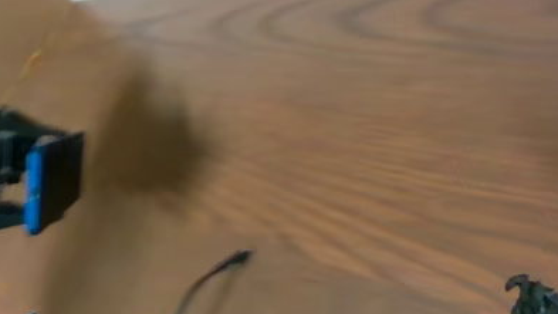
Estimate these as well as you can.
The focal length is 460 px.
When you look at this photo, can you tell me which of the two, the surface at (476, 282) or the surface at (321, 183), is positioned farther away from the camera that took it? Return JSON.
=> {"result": "surface at (321, 183)"}
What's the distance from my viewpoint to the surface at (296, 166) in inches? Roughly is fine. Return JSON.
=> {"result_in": 17}
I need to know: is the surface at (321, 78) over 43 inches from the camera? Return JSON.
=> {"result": false}
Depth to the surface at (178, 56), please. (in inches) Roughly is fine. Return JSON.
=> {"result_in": 25}
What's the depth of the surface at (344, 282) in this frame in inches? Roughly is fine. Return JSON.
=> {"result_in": 13}
